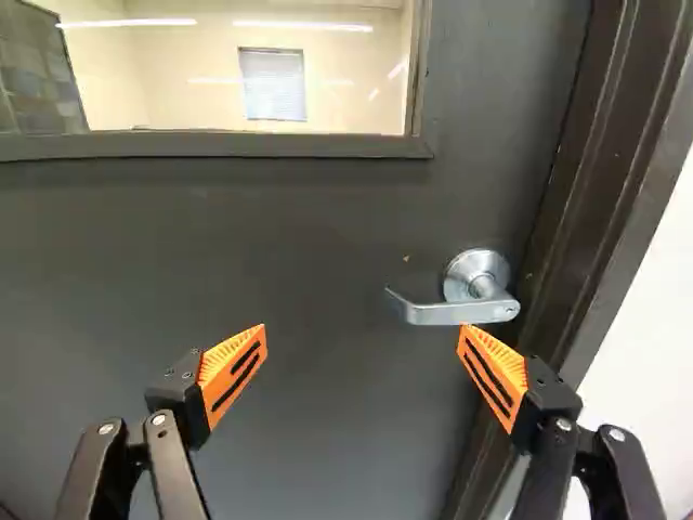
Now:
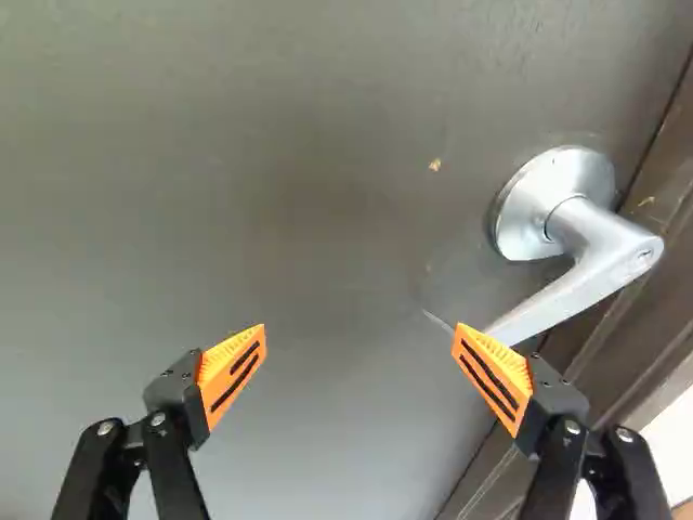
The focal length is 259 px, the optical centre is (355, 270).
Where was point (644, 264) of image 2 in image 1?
[514, 312]
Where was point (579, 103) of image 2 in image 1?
[482, 226]
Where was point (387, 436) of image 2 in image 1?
[385, 440]
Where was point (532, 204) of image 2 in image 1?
[462, 274]
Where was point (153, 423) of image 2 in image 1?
on the gripper
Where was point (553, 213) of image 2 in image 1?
[473, 282]
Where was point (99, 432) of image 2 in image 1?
on the gripper
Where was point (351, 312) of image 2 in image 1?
[361, 338]
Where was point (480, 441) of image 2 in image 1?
[461, 451]
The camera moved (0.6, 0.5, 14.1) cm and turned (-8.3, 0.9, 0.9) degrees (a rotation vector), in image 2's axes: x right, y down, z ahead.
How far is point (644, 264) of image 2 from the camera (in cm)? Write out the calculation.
Match in image 1: (514, 312)
Lens distortion: too large to triangulate
Depth ≈ 13.6 cm
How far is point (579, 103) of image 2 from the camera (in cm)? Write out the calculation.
Match in image 1: (482, 226)
Lens distortion: too large to triangulate
Depth ≈ 15.3 cm
